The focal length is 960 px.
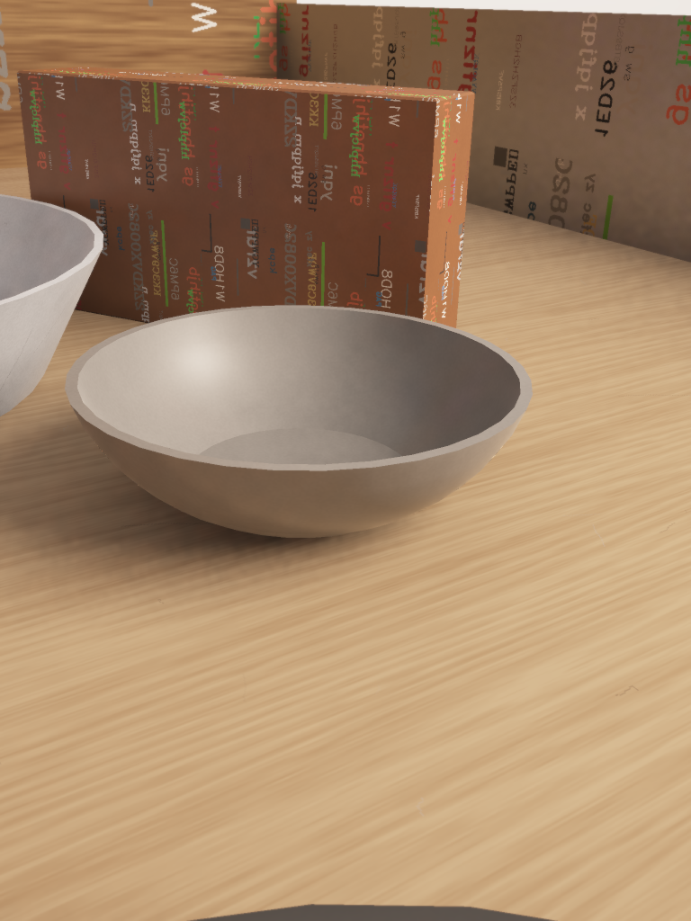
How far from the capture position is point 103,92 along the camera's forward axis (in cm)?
36.3

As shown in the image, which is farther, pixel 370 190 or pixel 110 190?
pixel 110 190

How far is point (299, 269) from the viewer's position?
14.02 inches

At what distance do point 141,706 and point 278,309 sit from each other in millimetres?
154

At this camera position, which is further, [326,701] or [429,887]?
[326,701]

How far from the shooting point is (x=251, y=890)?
145 mm

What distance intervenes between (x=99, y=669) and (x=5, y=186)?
56.5 cm

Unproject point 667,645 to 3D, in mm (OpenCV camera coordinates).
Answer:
(69, 39, 204)

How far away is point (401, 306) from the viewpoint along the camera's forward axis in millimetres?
344

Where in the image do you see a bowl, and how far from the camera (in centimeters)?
(298, 414), 29.6 centimeters

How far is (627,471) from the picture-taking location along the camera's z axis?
0.281 metres

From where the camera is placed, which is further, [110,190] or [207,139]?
[110,190]

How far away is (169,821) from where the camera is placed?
0.515 ft

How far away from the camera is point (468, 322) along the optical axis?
410 mm

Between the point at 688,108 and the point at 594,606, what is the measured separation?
37.8 cm

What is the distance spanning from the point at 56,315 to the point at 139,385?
46 mm

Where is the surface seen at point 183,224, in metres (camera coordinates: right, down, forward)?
(-0.063, -0.091, 0.371)

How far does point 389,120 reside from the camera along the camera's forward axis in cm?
32.0
